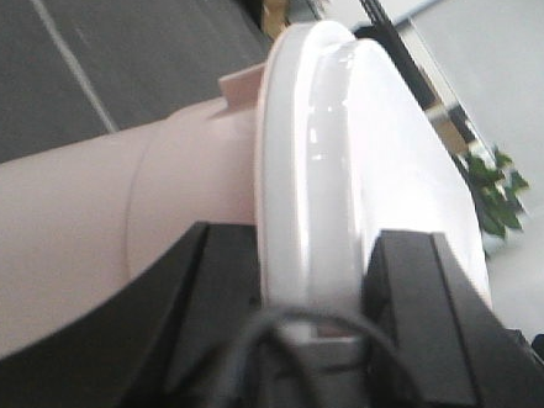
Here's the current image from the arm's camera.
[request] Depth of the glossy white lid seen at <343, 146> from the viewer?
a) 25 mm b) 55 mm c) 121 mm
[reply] c)
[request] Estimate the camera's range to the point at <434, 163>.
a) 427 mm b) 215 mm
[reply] b)
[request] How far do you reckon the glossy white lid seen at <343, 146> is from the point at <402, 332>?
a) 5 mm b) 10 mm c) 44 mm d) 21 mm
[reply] c)
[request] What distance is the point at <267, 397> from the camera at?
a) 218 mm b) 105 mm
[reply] b)
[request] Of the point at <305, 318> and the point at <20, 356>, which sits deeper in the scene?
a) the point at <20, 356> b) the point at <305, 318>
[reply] b)
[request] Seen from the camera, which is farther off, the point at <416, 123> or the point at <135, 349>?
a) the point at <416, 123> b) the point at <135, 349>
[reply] a)
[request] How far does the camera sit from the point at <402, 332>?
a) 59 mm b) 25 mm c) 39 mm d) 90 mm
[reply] d)
